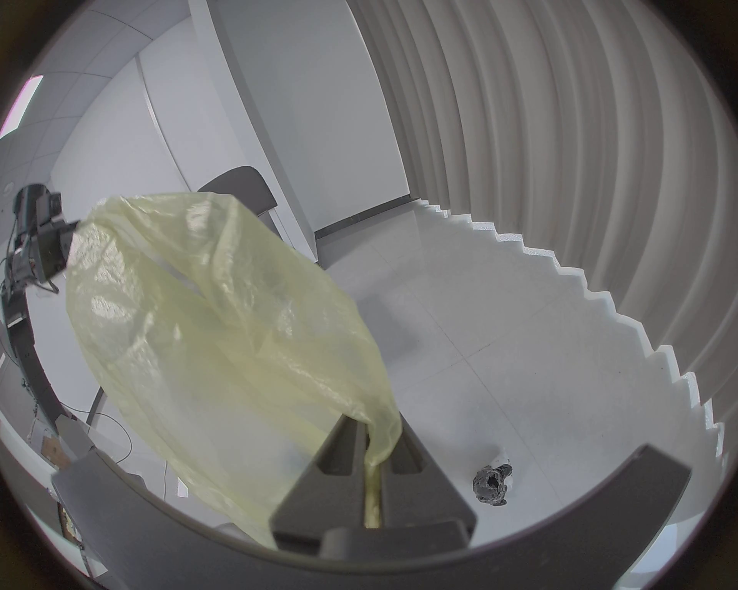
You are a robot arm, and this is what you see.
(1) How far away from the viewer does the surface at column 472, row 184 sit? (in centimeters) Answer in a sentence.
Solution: The z-distance from the camera to the surface at column 472, row 184 is 112.6 cm.
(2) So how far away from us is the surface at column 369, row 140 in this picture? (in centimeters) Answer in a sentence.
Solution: From where the picture was taken, the surface at column 369, row 140 is about 161.2 cm away.
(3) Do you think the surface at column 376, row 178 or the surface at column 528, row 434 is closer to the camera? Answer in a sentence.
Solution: Measured from the camera, the closer of the surface at column 376, row 178 and the surface at column 528, row 434 is the surface at column 528, row 434.
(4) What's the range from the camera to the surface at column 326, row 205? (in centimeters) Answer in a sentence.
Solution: The depth of the surface at column 326, row 205 is 189.2 cm.
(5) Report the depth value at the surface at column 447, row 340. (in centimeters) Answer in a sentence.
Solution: Looking through the camera, the surface at column 447, row 340 is about 73.1 cm away.
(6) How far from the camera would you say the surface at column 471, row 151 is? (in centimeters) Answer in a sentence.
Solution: The distance from the camera to the surface at column 471, row 151 is 97.4 cm.
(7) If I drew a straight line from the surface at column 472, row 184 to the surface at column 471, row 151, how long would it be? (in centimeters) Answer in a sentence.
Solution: The distance from the surface at column 472, row 184 to the surface at column 471, row 151 is 22.0 cm.
